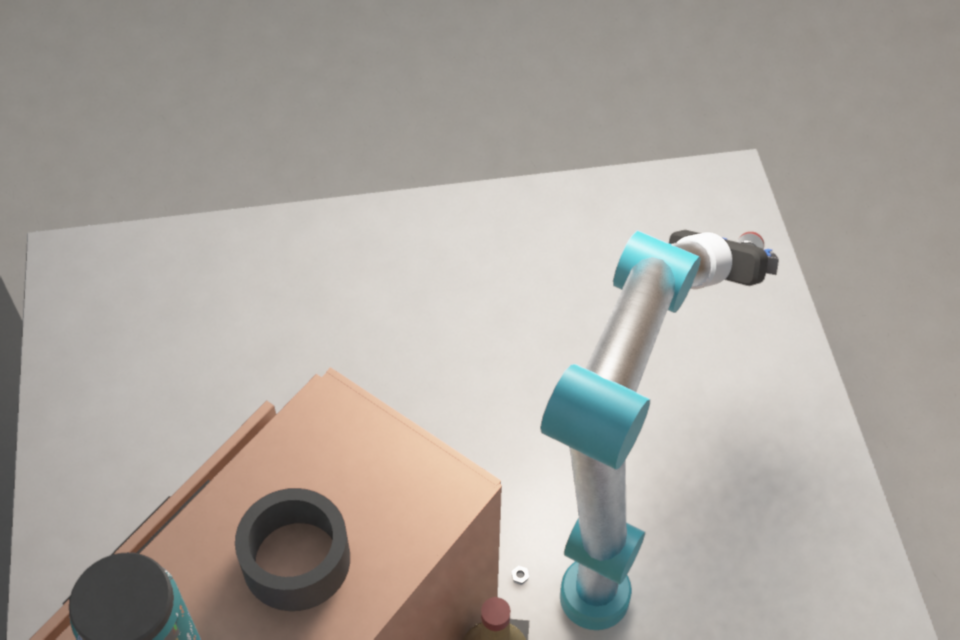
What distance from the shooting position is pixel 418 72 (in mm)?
3450

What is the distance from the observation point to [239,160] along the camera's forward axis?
128.78 inches

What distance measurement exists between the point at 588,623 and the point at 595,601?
33mm

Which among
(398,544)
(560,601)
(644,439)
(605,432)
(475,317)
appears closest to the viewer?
(605,432)

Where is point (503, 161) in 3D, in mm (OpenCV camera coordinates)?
(58, -392, 3273)

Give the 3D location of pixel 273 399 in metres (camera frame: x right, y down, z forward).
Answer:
(-0.287, 0.111, 1.840)

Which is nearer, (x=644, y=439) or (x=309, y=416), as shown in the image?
(x=309, y=416)

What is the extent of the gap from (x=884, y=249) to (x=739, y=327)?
1347mm

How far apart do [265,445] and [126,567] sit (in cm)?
25.7

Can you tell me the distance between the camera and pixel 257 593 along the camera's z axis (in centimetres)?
119.2

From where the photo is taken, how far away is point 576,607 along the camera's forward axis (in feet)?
5.341

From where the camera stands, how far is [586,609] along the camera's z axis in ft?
5.336

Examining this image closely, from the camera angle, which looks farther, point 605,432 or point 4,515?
point 4,515

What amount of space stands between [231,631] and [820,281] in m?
2.161

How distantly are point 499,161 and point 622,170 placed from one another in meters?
1.209

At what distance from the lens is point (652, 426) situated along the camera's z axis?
1.817 meters

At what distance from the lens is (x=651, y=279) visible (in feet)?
4.462

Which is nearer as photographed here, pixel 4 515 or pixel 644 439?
pixel 644 439

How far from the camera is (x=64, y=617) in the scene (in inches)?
53.39

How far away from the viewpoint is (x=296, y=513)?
1234mm

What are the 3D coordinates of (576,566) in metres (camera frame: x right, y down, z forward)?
(0.121, 0.309, 1.659)

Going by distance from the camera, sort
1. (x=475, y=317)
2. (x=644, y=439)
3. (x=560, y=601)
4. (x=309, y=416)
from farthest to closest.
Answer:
(x=475, y=317), (x=644, y=439), (x=560, y=601), (x=309, y=416)

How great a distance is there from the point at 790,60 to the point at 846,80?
15.4 cm
